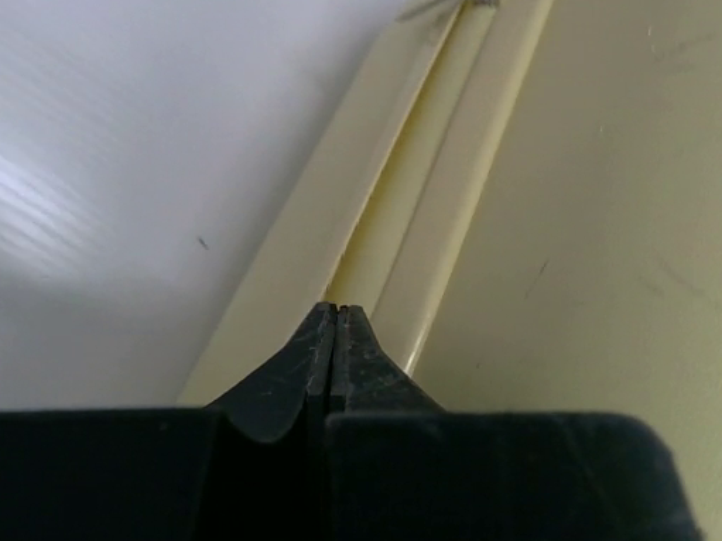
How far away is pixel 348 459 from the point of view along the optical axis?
0.032 metres

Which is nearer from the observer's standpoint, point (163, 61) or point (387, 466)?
point (387, 466)

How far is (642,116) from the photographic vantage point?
13.3 cm

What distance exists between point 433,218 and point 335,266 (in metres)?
0.031

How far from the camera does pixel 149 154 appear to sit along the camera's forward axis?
0.229 meters

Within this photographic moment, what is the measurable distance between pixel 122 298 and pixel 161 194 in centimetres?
4.6

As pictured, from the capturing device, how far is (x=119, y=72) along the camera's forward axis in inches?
8.66

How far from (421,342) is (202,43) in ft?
0.578

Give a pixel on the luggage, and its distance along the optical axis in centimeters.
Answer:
(612, 216), 12.7 centimeters

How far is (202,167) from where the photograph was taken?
0.795ft

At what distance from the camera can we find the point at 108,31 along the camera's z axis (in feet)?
0.710

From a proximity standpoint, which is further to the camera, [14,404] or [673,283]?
[14,404]

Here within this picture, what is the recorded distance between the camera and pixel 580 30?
5.95 inches

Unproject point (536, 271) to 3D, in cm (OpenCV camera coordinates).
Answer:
(4.2, 0.0, 13.1)

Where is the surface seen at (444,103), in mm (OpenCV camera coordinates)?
(25, -50, 164)

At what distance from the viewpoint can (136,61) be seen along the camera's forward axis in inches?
8.80

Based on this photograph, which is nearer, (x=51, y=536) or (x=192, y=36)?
(x=51, y=536)

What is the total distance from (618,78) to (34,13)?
20.4 cm
